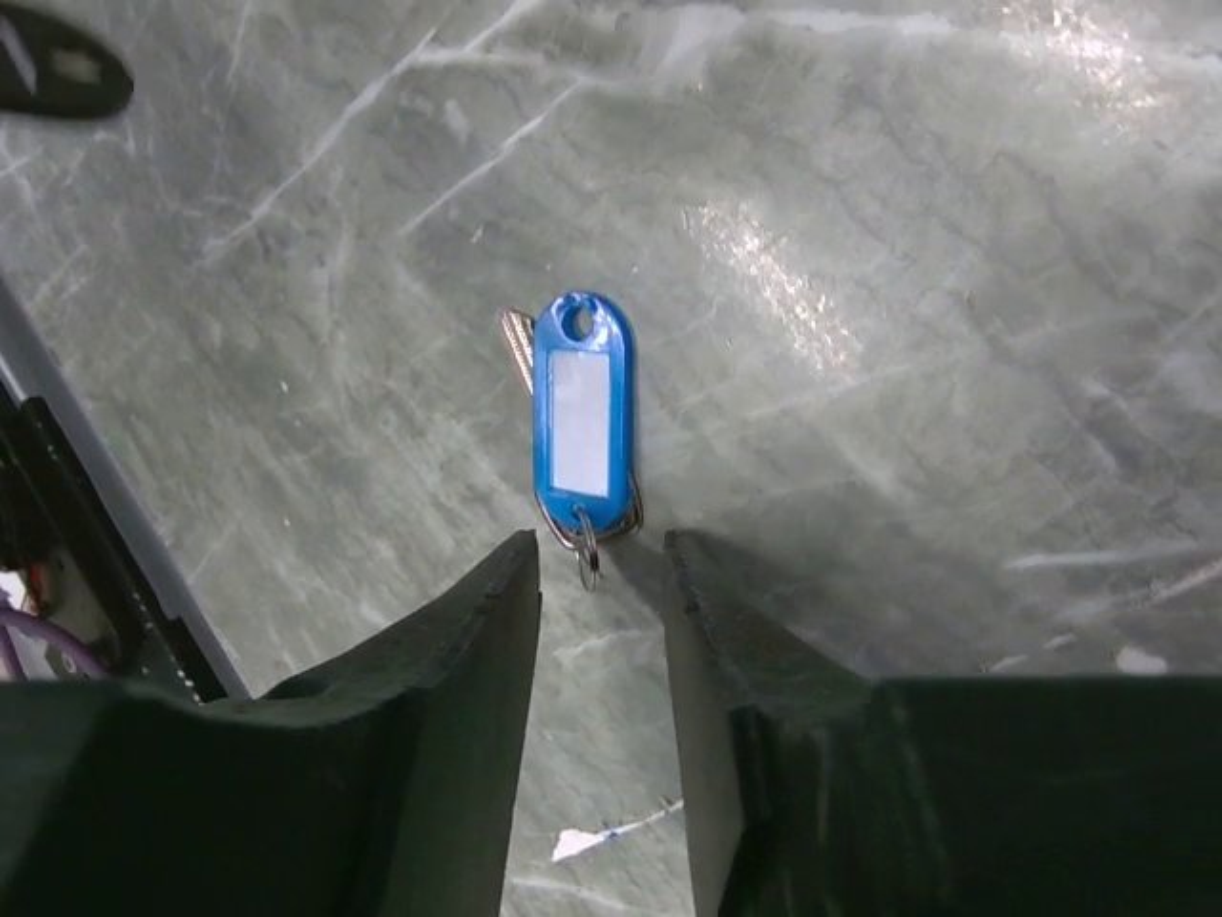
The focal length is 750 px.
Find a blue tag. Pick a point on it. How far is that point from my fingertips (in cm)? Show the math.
Where the fingertips would meet: at (598, 548), depth ≈ 14.9 cm
Blue tag: at (583, 333), depth ≈ 15.1 cm
Forward = object depth − fingertip depth = 15.1 − 14.9 = 0.2 cm
Right of the fingertips ≈ -0.3 cm
Down from the fingertips ≈ -4.3 cm
Distance = √(forward² + right² + down²) = √(0.2² + (-0.3)² + (-4.3)²) = 4.3 cm
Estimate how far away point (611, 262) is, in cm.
14.3
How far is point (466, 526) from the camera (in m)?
0.185
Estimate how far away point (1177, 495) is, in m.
0.103
